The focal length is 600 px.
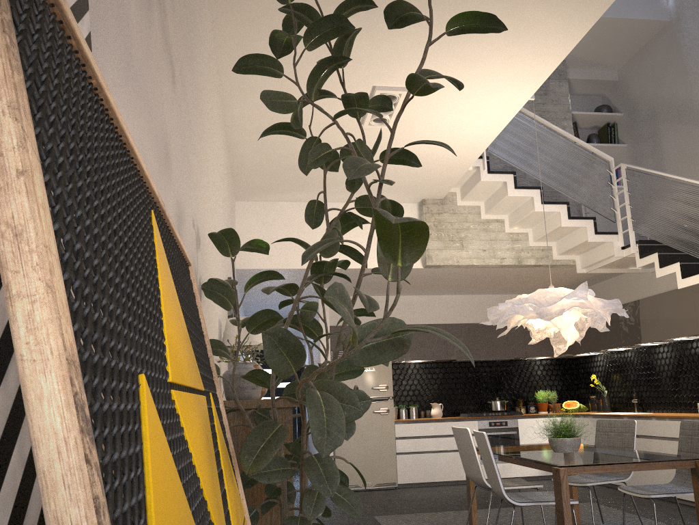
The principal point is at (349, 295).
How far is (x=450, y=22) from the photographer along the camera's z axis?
185 cm

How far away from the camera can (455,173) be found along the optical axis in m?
6.57

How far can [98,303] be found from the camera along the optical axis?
546 millimetres

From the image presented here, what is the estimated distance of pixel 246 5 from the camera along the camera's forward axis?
3.69 meters

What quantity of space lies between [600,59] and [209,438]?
8.37m

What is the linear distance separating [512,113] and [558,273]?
335 cm

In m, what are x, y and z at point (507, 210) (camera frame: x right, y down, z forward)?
(1.89, -1.02, 7.23)

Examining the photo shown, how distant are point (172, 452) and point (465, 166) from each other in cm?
600

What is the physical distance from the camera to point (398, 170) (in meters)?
6.41

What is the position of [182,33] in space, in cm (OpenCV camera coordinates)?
(-64, -101, 232)

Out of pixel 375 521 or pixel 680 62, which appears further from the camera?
pixel 680 62

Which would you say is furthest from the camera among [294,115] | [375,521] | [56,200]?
[375,521]

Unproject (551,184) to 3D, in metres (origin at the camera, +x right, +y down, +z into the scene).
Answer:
(2.20, -1.22, 6.61)

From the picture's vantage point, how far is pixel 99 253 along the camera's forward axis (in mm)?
595

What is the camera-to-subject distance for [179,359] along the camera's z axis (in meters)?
1.02

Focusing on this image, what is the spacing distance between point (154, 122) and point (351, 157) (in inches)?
22.0

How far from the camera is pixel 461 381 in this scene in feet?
29.8

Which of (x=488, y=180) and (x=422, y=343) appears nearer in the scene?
(x=488, y=180)

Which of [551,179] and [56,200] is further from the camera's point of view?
[551,179]

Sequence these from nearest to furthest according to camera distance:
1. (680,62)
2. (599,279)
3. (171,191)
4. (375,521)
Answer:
1. (171,191)
2. (375,521)
3. (680,62)
4. (599,279)

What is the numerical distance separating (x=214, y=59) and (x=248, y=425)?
2.60 meters

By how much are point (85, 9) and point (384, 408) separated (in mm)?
7564

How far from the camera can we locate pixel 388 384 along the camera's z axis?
27.0ft
